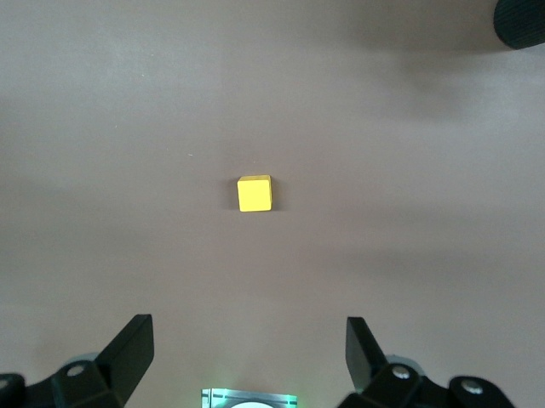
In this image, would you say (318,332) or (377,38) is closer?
(377,38)

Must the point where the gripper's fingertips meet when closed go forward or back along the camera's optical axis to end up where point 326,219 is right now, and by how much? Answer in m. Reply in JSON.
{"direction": "forward", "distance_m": 0.409}

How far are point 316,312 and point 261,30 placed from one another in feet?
1.62

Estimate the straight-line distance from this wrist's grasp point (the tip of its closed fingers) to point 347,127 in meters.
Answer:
0.43

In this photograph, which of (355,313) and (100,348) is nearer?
(355,313)

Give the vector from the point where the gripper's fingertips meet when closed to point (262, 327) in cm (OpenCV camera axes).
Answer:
(-1.2, 17.6, 46.7)

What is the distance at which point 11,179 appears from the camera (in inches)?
22.67

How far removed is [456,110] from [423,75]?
7.8 cm

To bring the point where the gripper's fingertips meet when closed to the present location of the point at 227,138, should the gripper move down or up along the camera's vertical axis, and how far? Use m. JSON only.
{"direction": "up", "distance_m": 0.171}

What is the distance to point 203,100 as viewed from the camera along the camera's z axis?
1.741 feet

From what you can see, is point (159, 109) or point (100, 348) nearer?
point (159, 109)

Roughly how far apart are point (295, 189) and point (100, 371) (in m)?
0.47

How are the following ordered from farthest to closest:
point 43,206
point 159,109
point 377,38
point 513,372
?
1. point 513,372
2. point 43,206
3. point 159,109
4. point 377,38

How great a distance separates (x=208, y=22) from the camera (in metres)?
0.50

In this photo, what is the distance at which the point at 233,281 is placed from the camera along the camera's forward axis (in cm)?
60.9

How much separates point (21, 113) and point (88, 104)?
0.383 ft

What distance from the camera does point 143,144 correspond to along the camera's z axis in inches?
21.75

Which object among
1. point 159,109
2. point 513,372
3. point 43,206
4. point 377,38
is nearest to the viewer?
point 377,38

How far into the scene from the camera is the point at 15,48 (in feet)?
1.71

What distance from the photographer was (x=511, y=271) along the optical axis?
1.905 ft

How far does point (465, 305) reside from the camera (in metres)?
0.60

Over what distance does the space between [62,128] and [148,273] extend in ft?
0.95

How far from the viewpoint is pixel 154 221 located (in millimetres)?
586

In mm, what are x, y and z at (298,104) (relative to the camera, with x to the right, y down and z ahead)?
(38, -162, 526)

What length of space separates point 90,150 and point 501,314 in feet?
2.59

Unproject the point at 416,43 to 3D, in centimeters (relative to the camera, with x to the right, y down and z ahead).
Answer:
(21.6, -24.6, 49.7)

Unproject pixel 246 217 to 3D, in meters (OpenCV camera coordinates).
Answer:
(-0.049, 0.021, 0.577)
